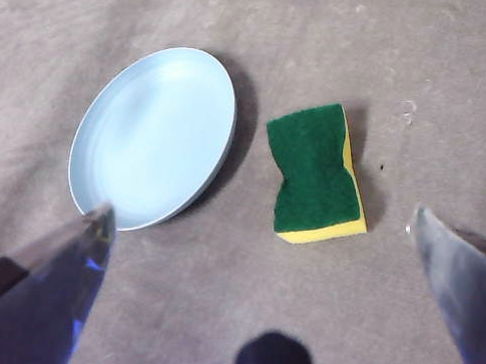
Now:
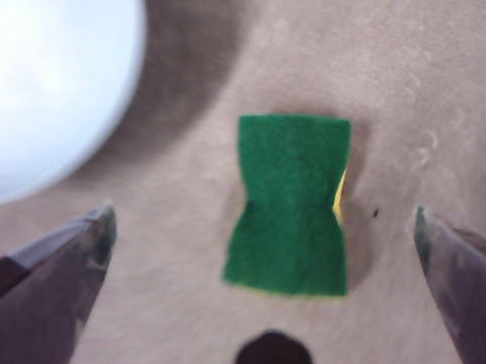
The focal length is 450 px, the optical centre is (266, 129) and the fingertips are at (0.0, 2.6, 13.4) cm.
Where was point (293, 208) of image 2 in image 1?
[312, 168]
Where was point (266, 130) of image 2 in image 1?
[284, 126]
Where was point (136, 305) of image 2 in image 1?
[227, 276]
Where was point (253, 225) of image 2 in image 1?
[288, 189]
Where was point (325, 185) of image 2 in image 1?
[332, 149]
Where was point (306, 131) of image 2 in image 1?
[311, 118]
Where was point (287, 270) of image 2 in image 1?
[315, 209]
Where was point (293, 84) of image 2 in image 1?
[305, 99]
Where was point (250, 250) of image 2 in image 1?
[288, 204]
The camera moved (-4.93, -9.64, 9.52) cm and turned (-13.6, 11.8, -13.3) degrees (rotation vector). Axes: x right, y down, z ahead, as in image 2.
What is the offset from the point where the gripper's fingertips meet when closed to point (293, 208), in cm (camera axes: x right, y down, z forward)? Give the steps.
Same point in image 1: (312, 168)
Lens distortion: small
With the camera's turn undone = (312, 168) rotated by (13.6, -11.8, 13.3) degrees = (222, 60)
Parallax in y = 60 − 208 = -148 px
Pixels from centre = 60 − 129 = -69 px
Depth = (focal length × move down − pixels from centre × move ahead) ÷ parallax = (450 × (-9.64) − (-69) × 9.52) ÷ (-148) = (-4338 − (-656.88)) ÷ (-148) = -3681.12 ÷ (-148) = 24.9 cm
Right of the camera = (x − centre x) × depth ÷ focal length = (293 − 266) × 24.9 ÷ 450 = 1.5 cm
Down from the camera = (y − centre y) × depth ÷ focal length = (208 − 129) × 24.9 ÷ 450 = 4.4 cm
From the fingertips = (right, down, depth) − fingertips = (1.5, 4.4, 24.9) − (0.0, 2.6, 13.4) = (1.5, 1.8, 11.5) cm
If I closed now, would that point be between the fingertips? no
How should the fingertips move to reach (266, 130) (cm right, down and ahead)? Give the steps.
Same point in image 1: (284, 126)
Lens distortion: small
With the camera's turn undone = (284, 126) rotated by (13.6, -11.8, 13.3) degrees = (203, 10)
Parallax in y = 10 − 130 = -120 px
Pixels from centre = 10 − 129 = -119 px
Depth = (focal length × move down − pixels from centre × move ahead) ÷ parallax = (450 × (-9.64) − (-119) × 9.52) ÷ (-120) = (-4338 − (-1132.88)) ÷ (-120) = -3205.12 ÷ (-120) = 26.7 cm
Right of the camera = (x − centre x) × depth ÷ focal length = (266 − 266) × 26.7 ÷ 450 = 0.0 cm
Down from the camera = (y − centre y) × depth ÷ focal length = (130 − 129) × 26.7 ÷ 450 = 0.1 cm
From the fingertips = (right, down, depth) − fingertips = (0.0, 0.1, 26.7) − (0.0, 2.6, 13.4) = (0.0, -2.5, 13.3) cm
If I closed now, would that point be between the fingertips? no
